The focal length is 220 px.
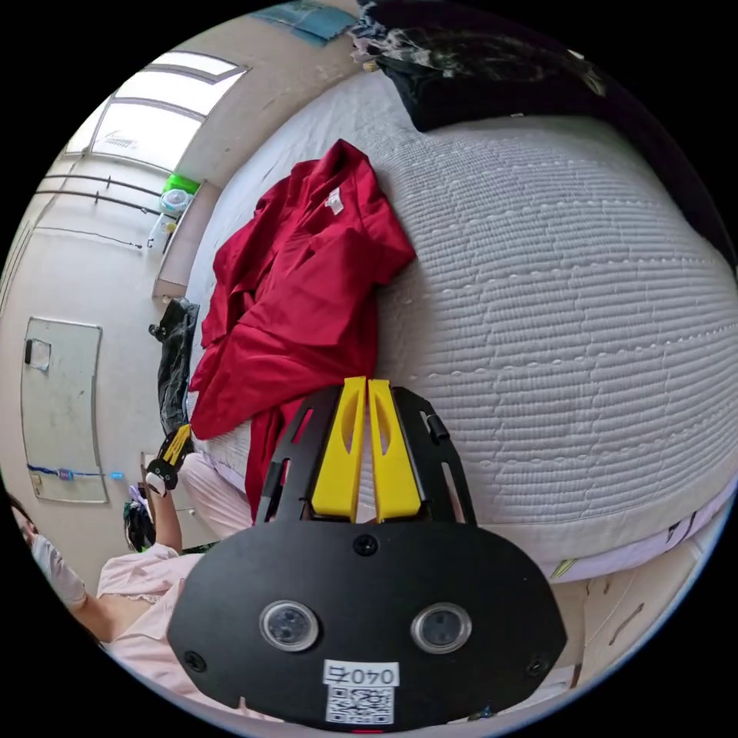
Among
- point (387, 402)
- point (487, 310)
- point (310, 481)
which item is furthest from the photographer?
point (487, 310)

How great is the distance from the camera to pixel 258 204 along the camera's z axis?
1.207 ft

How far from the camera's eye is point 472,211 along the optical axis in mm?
153

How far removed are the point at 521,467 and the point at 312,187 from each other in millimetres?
473

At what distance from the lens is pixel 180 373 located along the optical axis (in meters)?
0.667

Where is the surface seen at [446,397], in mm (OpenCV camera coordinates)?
(57, 16, 157)

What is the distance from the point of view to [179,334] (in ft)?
2.212

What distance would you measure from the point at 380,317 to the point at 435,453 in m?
0.149

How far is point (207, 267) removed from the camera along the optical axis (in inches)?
30.57

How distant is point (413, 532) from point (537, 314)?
0.157 meters

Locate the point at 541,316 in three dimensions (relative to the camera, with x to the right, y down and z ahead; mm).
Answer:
(122, -43, 121)

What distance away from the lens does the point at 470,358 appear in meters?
0.148

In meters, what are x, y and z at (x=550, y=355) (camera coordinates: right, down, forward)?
(0.123, -0.015, 0.117)

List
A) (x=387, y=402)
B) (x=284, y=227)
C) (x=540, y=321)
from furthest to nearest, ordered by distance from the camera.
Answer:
1. (x=284, y=227)
2. (x=540, y=321)
3. (x=387, y=402)

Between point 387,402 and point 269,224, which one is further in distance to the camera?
point 269,224

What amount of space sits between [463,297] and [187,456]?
826mm

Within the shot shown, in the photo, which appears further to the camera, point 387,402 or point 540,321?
point 540,321

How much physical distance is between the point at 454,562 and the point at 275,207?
0.536 meters

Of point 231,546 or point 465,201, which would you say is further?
point 465,201

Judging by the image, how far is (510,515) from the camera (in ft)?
0.396

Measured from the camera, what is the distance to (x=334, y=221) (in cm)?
24.9

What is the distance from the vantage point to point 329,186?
0.827ft

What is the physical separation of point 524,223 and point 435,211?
0.291 ft
